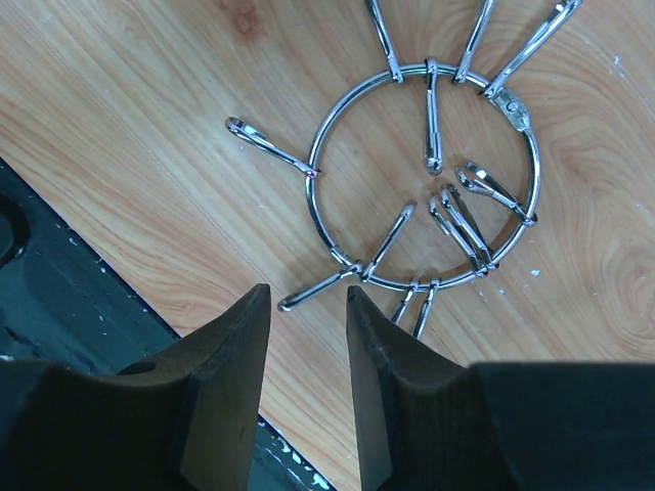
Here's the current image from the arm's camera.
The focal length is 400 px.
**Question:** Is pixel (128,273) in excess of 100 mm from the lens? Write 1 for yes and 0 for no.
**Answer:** 1

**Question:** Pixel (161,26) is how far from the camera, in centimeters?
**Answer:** around 14.3 cm

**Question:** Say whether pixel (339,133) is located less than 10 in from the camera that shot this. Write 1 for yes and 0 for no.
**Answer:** 1

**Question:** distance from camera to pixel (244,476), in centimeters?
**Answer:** around 10.2 cm

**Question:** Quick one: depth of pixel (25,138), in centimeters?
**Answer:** around 16.4 cm

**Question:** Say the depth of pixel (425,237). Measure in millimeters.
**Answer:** around 156 mm

